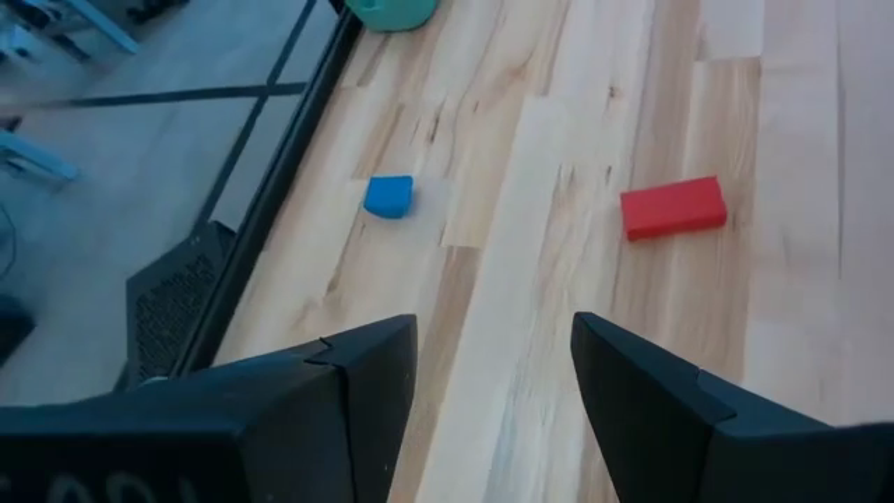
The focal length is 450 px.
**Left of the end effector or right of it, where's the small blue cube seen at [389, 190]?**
Should be left.

